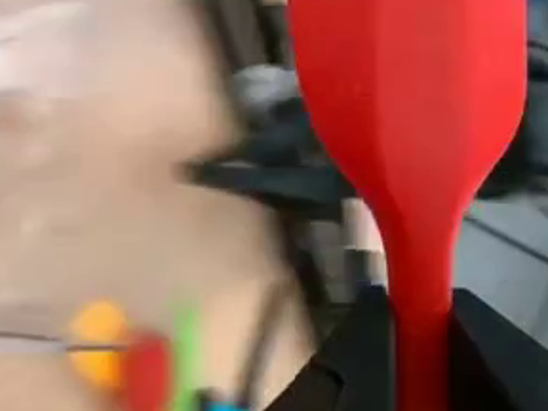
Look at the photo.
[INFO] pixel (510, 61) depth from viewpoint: 87 mm
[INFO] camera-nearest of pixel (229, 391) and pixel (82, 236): pixel (82, 236)
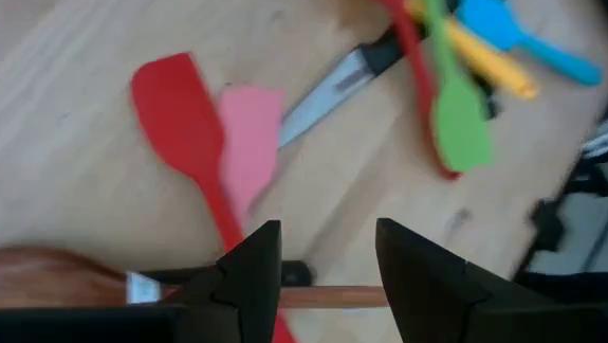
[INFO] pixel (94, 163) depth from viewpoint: 171 mm
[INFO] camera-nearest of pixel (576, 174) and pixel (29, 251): pixel (29, 251)
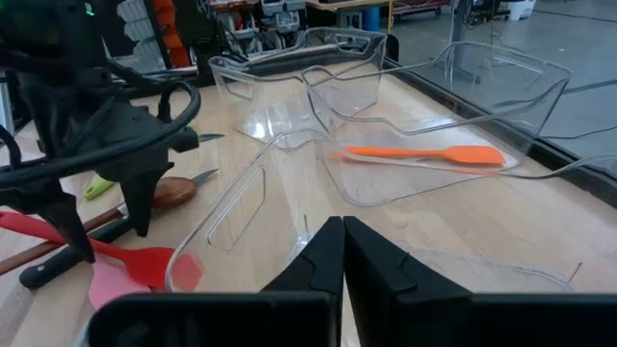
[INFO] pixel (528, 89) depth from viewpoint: 367 mm
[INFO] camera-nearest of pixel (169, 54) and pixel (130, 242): pixel (130, 242)
